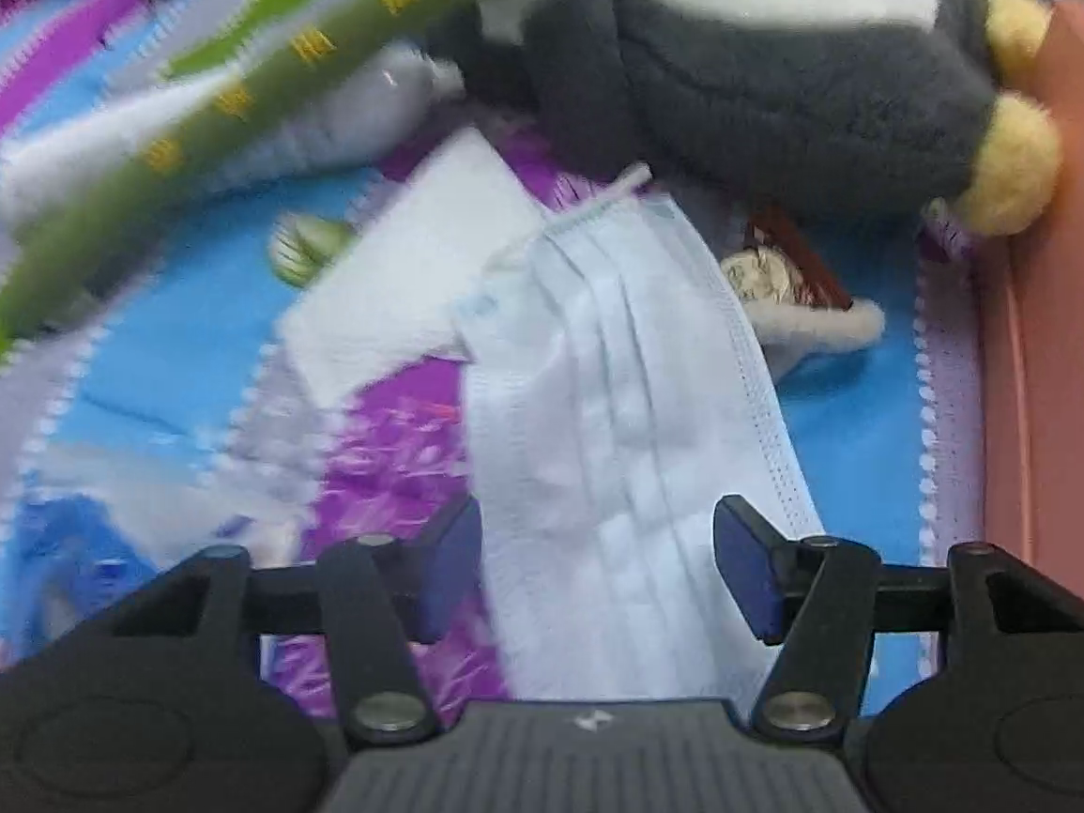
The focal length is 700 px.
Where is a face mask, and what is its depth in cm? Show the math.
Pixel: (619, 392)
Endpoints: (473, 478), (787, 439)
Size in pixels = sqrt((787 - 473)**2 + (478 - 439)**2) = 316 px
Actual size ~ 9.0 cm
Distance = focal length * actual size / size in pixels = 700 * 9.0 / 316 = 19.9 cm
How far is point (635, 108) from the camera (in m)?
0.259
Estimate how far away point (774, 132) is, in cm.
21.9
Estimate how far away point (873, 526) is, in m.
0.199
